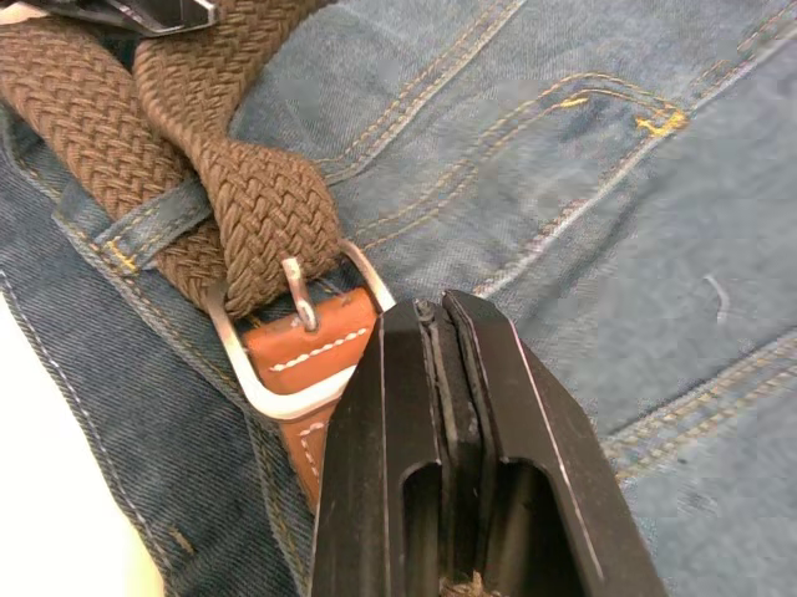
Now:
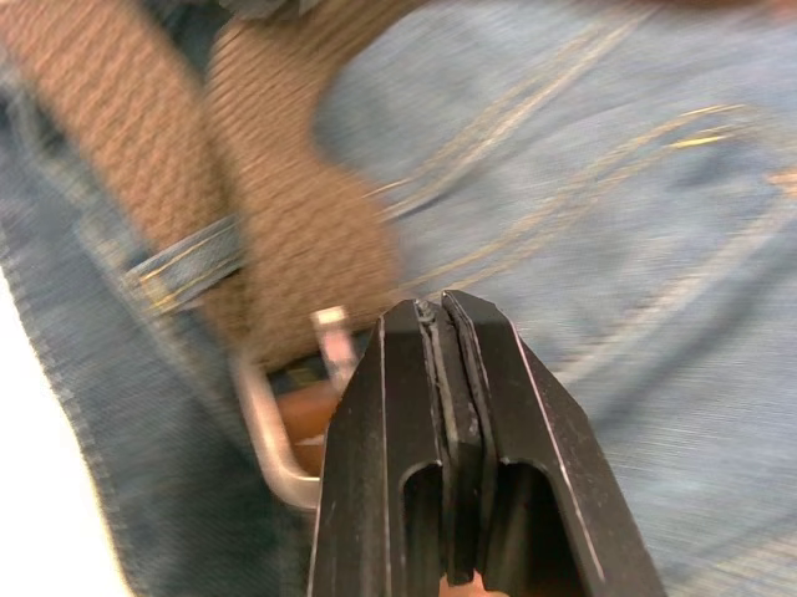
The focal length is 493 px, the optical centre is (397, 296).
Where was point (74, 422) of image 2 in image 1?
[61, 385]
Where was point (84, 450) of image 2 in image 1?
[73, 410]
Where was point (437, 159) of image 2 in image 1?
[359, 138]
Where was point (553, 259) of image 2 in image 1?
[462, 206]
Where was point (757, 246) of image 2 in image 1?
[625, 180]
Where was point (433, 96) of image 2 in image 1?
[352, 87]
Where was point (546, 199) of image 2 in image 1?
[452, 160]
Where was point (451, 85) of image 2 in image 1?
[366, 77]
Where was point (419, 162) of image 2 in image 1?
[343, 141]
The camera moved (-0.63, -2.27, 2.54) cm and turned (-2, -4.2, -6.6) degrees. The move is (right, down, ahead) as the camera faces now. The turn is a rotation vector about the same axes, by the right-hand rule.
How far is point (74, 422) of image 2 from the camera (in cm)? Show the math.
Same point in image 1: (61, 385)
Lens distortion: small
Corrected for the turn = (61, 385) rotated by (2, 4.2, 6.6) degrees = (106, 329)
Shift in y = 329 − 422 = -93 px
Pixels from centre = 329 − 296 = 33 px
Depth = (focal length × move down − pixels from centre × move ahead) ÷ shift = (493 × (-2.27) − 33 × 2.54) ÷ (-93) = (-1119.11 − 83.82) ÷ (-93) = -1202.93 ÷ (-93) = 12.9 cm
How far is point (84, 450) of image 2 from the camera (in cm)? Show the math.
Same point in image 1: (73, 410)
Lens distortion: small
Corrected for the turn = (73, 410) rotated by (2, 4.2, 6.6) degrees = (115, 353)
Shift in y = 353 − 450 = -97 px
Pixels from centre = 353 − 296 = 57 px
Depth = (focal length × move down − pixels from centre × move ahead) ÷ shift = (493 × (-2.27) − 57 × 2.54) ÷ (-97) = (-1119.11 − 144.78) ÷ (-97) = -1263.89 ÷ (-97) = 13.0 cm
